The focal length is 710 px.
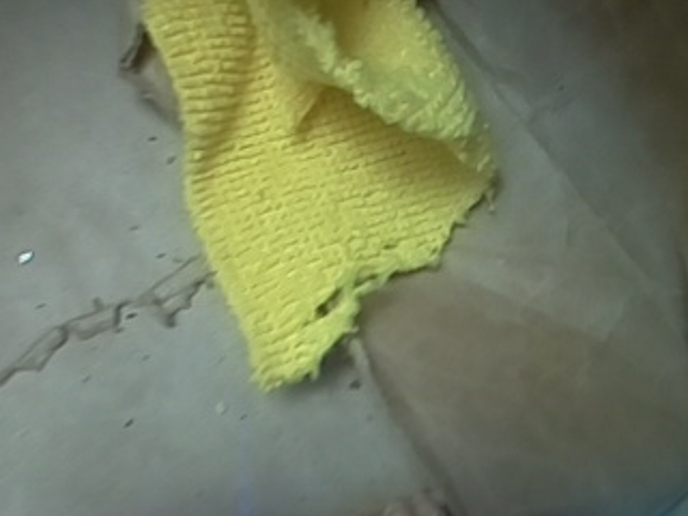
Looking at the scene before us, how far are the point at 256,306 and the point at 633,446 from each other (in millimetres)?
71

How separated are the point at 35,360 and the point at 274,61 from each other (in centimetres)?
6.8

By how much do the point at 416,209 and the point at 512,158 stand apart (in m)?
0.02

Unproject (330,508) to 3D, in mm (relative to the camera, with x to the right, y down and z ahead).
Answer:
(-2, 45, 124)

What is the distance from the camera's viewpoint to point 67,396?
0.406 feet

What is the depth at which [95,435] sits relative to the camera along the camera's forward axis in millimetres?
123

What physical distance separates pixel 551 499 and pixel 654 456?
2.0 cm

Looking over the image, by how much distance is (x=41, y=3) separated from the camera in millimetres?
135

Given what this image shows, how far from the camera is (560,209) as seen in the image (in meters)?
0.13

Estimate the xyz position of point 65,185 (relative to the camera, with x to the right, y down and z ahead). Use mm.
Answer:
(-51, -14, 131)

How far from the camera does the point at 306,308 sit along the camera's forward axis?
116mm

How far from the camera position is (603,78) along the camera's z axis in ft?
0.44

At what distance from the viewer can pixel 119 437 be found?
0.12 metres

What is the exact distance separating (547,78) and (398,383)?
0.06 meters

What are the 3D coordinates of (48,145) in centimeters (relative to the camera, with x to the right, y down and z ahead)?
(-5.5, -2.1, 13.2)

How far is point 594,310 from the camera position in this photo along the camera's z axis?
0.13m

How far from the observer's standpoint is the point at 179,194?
0.13 meters

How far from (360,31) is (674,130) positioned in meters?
0.06
